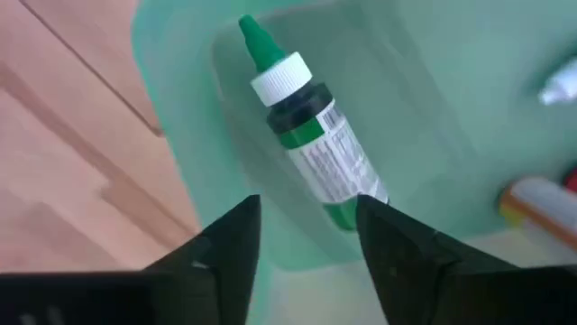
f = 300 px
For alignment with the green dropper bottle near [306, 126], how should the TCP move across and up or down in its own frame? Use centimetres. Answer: 0.2 centimeters left and 2.6 centimeters up.
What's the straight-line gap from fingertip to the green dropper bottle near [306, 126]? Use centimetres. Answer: 3.6 centimeters.
